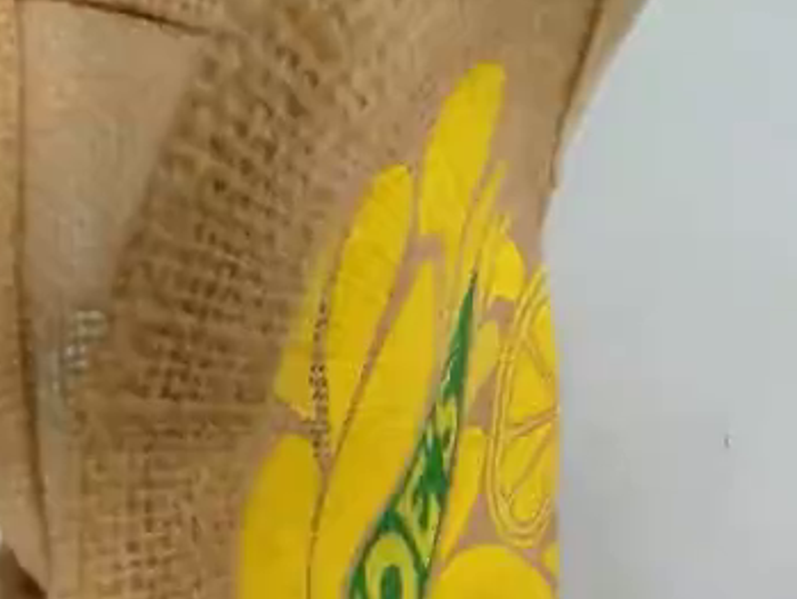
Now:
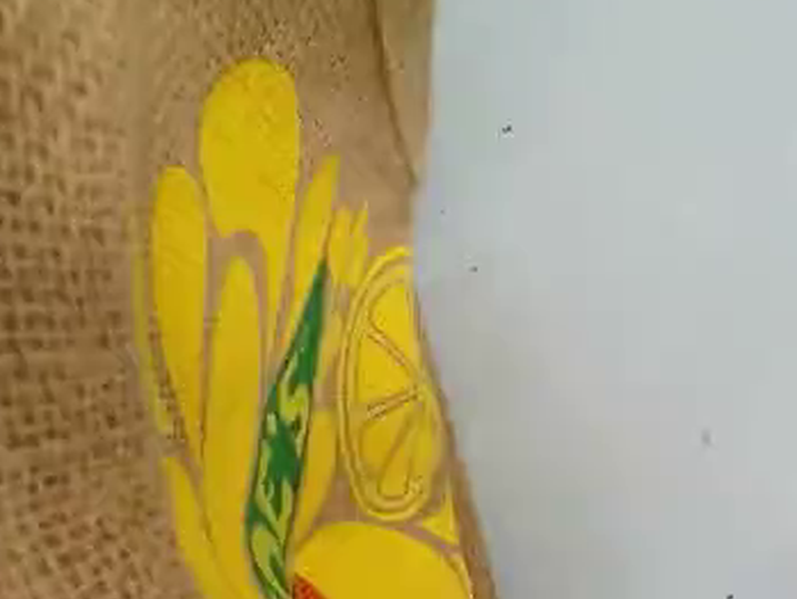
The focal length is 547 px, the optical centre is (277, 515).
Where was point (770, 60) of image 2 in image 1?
[789, 48]
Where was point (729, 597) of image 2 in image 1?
out of view
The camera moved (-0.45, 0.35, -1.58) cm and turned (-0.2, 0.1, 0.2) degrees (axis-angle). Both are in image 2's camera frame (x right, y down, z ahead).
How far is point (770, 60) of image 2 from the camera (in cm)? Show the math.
Same point in image 1: (789, 48)
Lens distortion: too large to triangulate
Depth by eye ≈ 27.7 cm
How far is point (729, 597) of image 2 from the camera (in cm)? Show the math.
Same point in image 1: out of view, so can't triangulate
Depth by eye ≈ 32.7 cm
